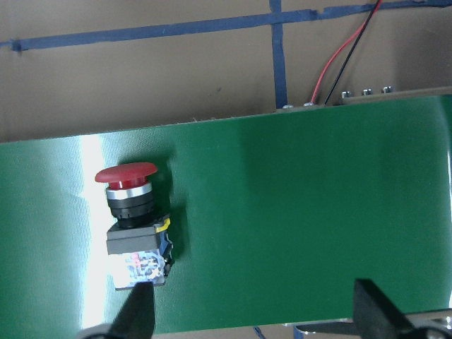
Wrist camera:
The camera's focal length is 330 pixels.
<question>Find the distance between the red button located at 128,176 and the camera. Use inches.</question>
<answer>8.3 inches or so.</answer>
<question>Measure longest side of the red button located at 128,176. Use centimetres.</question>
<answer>Around 3.9 centimetres long.</answer>
